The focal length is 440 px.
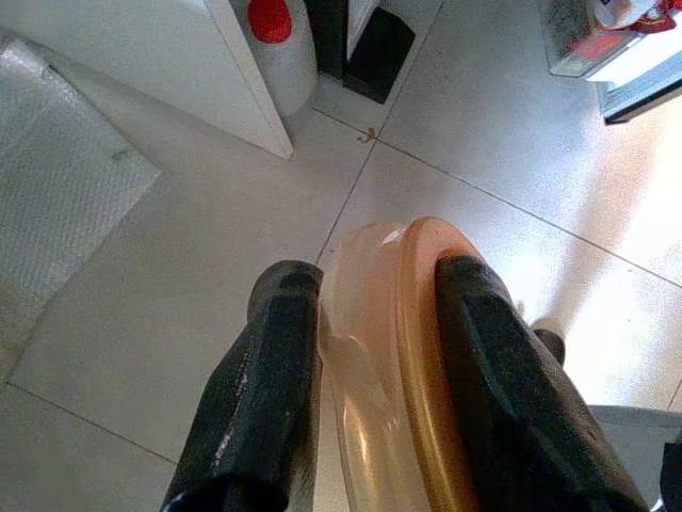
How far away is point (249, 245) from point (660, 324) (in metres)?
0.664

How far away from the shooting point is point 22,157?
683 millimetres

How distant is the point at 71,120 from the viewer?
2.253 ft

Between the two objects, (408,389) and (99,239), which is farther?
(99,239)

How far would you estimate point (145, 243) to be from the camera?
69.1 centimetres

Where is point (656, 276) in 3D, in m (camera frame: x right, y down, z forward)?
(0.499, 0.028, 0.692)

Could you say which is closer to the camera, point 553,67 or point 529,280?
point 553,67

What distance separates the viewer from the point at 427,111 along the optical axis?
703mm

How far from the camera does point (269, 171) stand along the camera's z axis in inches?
27.53

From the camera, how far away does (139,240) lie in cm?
69.1

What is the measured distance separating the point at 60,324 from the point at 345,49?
607 mm

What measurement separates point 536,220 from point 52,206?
768 millimetres

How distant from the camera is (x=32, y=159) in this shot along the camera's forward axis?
0.683 meters

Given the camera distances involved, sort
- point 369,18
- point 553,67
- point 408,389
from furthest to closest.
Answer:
point 369,18 > point 553,67 > point 408,389

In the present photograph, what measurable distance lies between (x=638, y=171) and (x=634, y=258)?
142 millimetres

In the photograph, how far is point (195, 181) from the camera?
27.38 inches

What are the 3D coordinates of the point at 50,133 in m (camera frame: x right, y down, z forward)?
(-0.465, -0.199, 0.685)

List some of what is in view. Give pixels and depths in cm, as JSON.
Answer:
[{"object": "orange translucent plastic container", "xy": [399, 352], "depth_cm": 6.6}]
